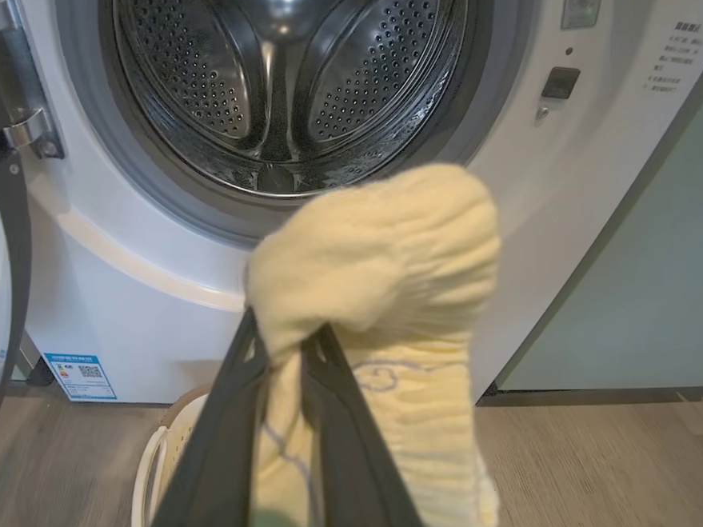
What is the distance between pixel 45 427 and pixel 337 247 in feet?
2.176

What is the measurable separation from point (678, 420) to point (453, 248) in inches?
33.71

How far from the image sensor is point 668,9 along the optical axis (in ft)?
0.880

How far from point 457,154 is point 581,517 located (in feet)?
1.694

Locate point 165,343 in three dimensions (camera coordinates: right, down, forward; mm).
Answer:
(-217, 95, 435)

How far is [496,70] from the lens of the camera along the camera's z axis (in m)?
0.296

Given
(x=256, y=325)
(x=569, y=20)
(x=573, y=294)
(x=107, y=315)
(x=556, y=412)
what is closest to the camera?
(x=256, y=325)

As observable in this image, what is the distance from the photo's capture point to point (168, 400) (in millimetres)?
522

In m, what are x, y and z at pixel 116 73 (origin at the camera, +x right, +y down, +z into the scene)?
(-0.173, -0.141, 0.264)

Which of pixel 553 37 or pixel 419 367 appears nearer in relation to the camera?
pixel 419 367

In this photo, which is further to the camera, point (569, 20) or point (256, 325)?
point (569, 20)

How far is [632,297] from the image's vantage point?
0.472 meters

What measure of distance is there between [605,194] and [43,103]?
1.508 ft

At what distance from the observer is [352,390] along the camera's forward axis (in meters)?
0.071

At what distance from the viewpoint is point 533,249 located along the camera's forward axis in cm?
40.0

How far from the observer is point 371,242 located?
0.072m

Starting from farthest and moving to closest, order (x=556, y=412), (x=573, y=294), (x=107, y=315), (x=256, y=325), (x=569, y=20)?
(x=556, y=412) > (x=573, y=294) > (x=107, y=315) > (x=569, y=20) > (x=256, y=325)

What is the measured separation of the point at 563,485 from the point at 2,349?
670mm

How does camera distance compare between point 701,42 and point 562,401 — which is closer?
point 701,42

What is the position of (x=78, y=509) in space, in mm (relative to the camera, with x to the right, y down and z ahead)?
(-336, 308, 437)

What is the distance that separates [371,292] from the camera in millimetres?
73

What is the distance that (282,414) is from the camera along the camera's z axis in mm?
80

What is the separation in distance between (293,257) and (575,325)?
49.9cm
